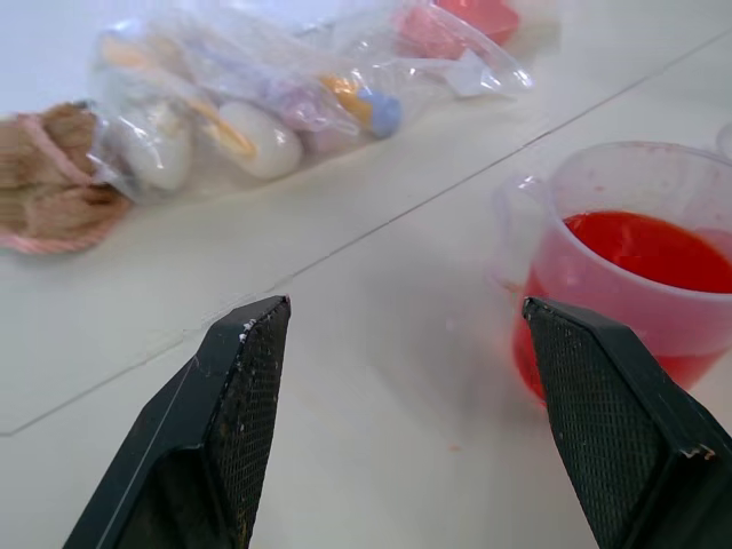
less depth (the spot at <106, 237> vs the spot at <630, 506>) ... the spot at <630, 506>
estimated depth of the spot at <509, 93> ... 435 millimeters
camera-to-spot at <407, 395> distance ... 236 millimeters
